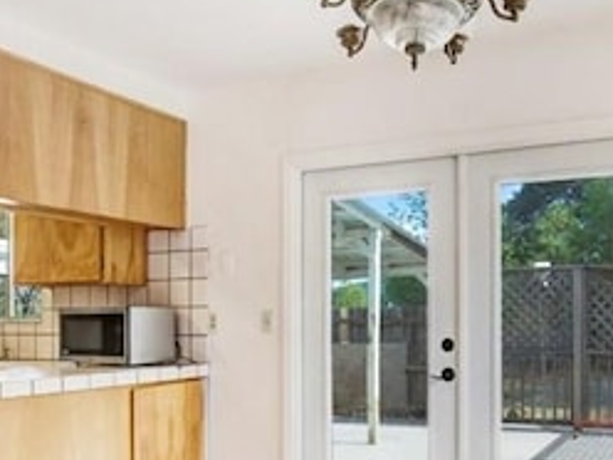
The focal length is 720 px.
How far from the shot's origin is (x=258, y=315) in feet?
11.9

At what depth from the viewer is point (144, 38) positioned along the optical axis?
3.34 m

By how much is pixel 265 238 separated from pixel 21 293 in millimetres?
1911

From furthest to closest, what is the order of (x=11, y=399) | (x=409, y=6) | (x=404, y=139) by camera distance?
(x=404, y=139) → (x=11, y=399) → (x=409, y=6)

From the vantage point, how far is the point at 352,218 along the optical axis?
139 inches

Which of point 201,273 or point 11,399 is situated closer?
point 11,399

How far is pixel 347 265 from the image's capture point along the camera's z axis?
3.50 m

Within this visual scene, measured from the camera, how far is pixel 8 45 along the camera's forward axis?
123 inches

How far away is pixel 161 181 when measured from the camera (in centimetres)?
381

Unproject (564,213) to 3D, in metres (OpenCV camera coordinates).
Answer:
(1.09, -0.06, 2.98)

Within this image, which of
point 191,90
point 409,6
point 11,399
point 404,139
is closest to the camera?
point 409,6

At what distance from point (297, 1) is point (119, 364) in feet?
6.17

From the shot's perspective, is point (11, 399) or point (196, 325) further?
point (196, 325)

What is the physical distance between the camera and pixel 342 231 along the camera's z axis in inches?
140

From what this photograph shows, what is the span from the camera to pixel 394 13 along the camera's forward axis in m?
1.71

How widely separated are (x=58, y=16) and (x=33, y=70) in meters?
0.25

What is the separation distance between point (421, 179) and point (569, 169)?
67 centimetres

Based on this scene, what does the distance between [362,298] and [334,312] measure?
17 cm

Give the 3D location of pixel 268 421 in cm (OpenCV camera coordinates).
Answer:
(-19, 96, 353)

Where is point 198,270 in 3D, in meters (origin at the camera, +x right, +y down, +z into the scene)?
(-0.55, 0.23, 3.85)

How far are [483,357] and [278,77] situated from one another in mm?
1724

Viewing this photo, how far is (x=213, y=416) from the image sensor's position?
3.71 meters

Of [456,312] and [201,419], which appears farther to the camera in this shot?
[201,419]
